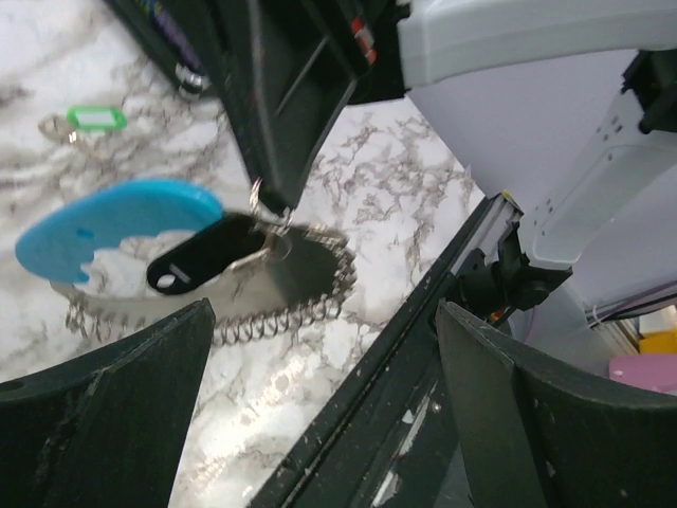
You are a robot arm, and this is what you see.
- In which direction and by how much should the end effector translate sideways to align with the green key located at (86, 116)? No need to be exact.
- left: 22 centimeters
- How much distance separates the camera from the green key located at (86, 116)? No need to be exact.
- ~37 centimeters
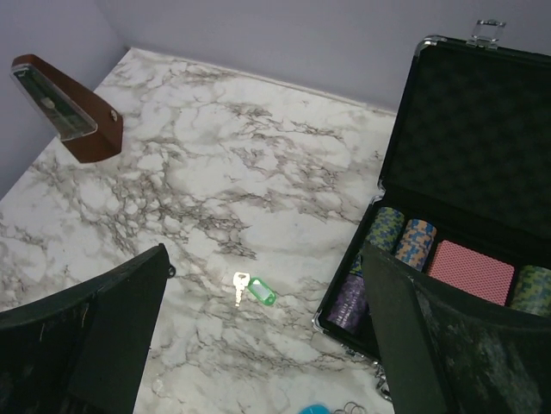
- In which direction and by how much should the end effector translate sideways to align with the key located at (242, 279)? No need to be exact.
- left: 5 centimeters
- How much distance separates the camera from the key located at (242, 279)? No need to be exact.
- ~51 centimeters
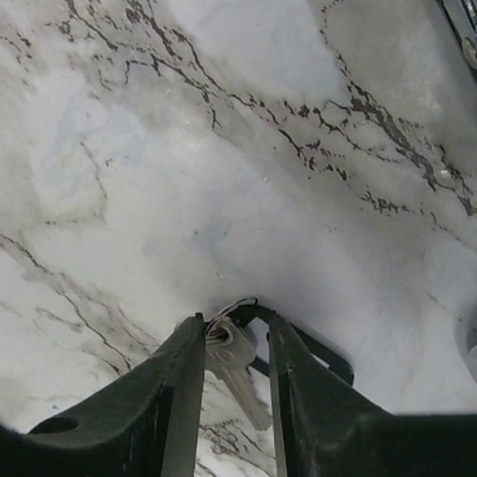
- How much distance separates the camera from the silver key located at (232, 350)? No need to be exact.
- ~16 centimeters
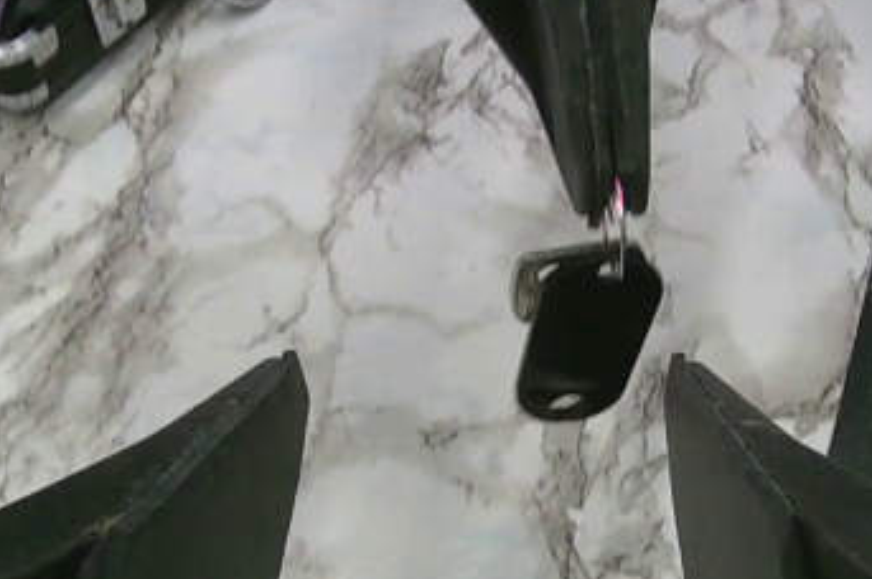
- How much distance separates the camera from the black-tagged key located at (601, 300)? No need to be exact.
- ~17 centimeters
